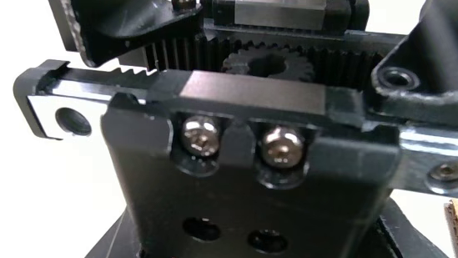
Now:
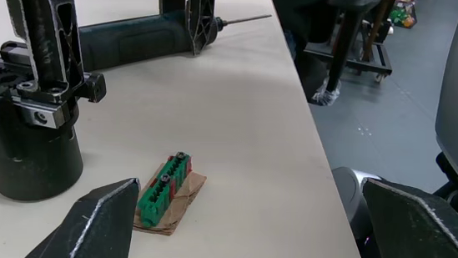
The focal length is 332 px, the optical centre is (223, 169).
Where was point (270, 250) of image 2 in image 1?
out of view
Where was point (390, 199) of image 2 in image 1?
on the gripper
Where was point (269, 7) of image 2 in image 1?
out of view
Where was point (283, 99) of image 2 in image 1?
out of view
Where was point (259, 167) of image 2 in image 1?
out of view
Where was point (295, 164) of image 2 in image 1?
out of view
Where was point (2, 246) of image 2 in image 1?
out of view
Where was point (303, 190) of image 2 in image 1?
out of view
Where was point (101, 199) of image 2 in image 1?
on the gripper
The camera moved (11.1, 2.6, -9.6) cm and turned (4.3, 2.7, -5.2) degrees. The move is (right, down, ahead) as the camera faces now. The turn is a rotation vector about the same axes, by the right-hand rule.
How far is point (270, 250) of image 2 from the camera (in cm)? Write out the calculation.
In image 1: out of view, so can't triangulate
Estimated depth ≈ 16.9 cm
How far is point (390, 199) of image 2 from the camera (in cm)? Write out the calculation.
In image 1: it moves with the camera, so can't triangulate
Estimated depth ≈ 8.5 cm
